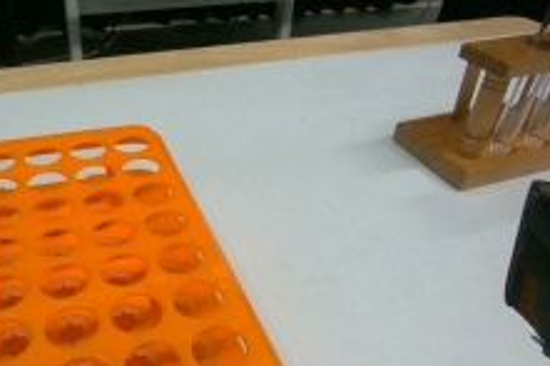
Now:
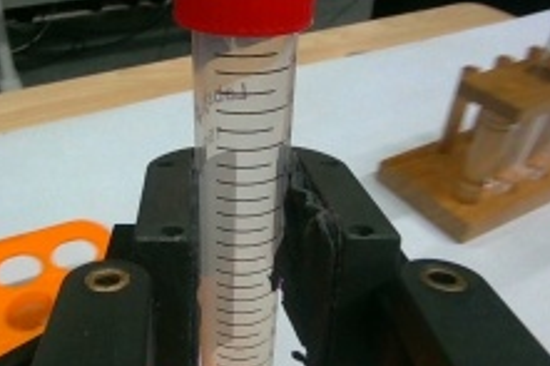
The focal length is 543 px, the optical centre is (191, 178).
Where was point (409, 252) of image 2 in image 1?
[408, 192]
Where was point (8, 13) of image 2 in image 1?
[84, 20]
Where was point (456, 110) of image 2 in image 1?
[468, 85]
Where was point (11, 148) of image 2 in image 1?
[84, 94]
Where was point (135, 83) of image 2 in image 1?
[193, 60]
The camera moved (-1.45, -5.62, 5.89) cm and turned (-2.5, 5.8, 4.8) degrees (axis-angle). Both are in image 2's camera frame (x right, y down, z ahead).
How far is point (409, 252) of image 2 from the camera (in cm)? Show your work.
In image 1: (408, 192)
Lens distortion: small
With the camera's turn undone = (408, 192) rotated by (2.5, -5.8, -4.8) degrees = (346, 153)
Parallax in y = 153 - 252 = -99 px
Pixels from centre = 153 - 178 = -25 px
Depth = (focal length * move down - pixels from centre * move ahead) / parallax = (543 * (-5.62) - (-25) * 5.89) / (-99) = (-3051.66 - (-147.25)) / (-99) = -2904.41 / (-99) = 29.3 cm
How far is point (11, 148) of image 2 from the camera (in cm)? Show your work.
In image 1: (84, 94)
Lens distortion: small
With the camera's turn undone = (84, 94) rotated by (2.5, -5.8, -4.8) degrees = (17, 79)
Parallax in y = 79 - 148 = -69 px
Pixels from centre = 79 - 178 = -99 px
Depth = (focal length * move down - pixels from centre * move ahead) / parallax = (543 * (-5.62) - (-99) * 5.89) / (-69) = (-3051.66 - (-583.11)) / (-69) = -2468.55 / (-69) = 35.8 cm
